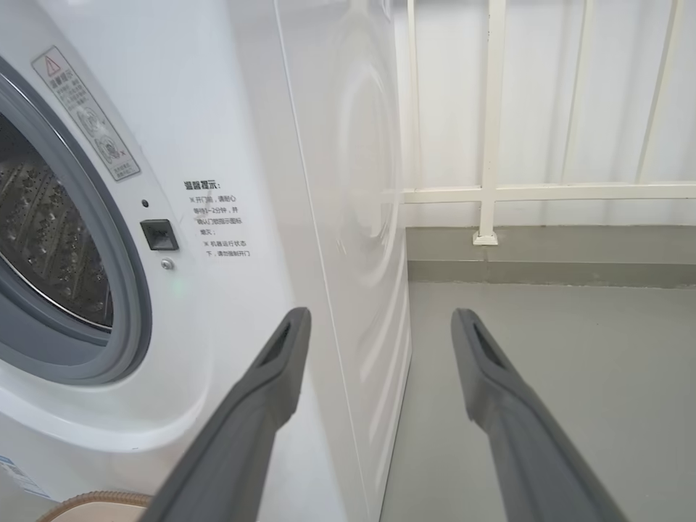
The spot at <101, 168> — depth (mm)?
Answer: 248 mm.
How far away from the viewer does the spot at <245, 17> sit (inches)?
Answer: 7.1 in.
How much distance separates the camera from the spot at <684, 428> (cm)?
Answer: 54.2 cm.
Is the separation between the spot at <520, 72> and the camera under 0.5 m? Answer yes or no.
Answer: No.
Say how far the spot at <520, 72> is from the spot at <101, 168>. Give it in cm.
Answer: 116.4 cm.
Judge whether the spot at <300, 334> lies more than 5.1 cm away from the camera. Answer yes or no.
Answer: Yes.
